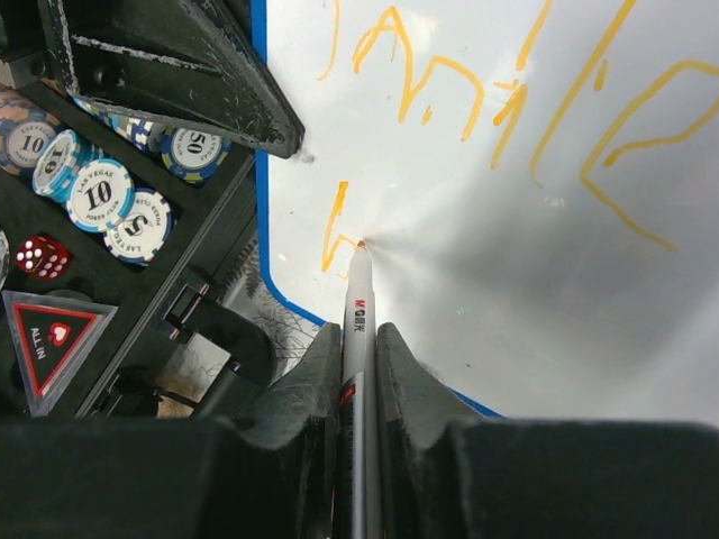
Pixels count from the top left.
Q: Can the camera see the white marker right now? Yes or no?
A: yes
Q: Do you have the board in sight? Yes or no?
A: yes
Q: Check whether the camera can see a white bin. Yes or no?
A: no
